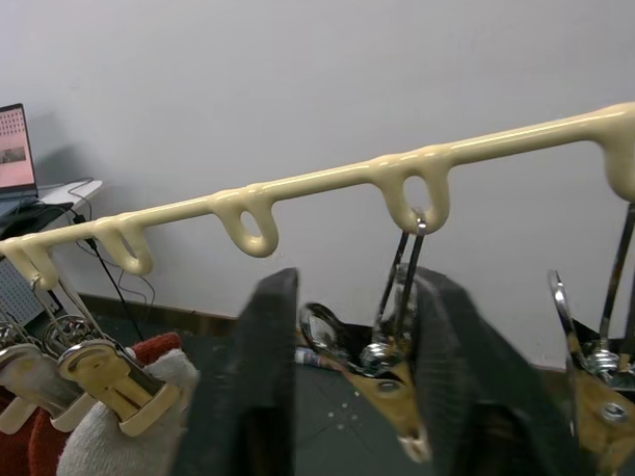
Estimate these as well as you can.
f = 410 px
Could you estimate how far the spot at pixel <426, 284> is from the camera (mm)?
About 90 mm.

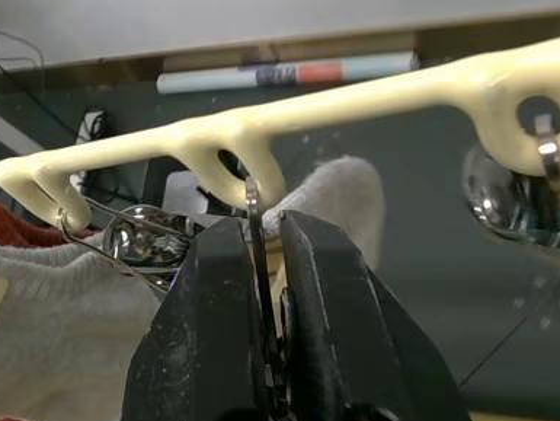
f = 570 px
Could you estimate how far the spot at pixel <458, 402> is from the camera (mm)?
About 67 mm.

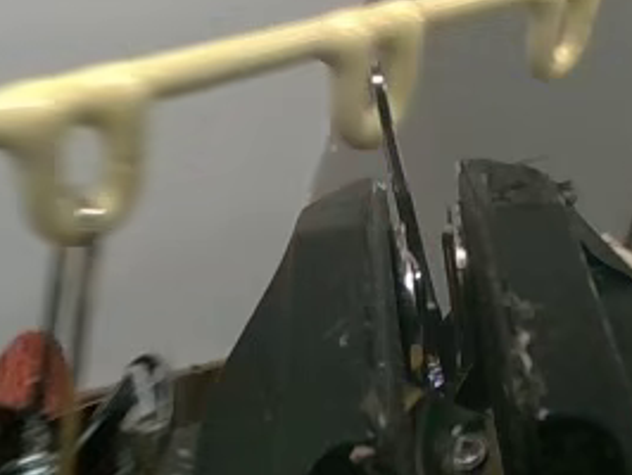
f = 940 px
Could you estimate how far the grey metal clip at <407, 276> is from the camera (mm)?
About 88 mm.

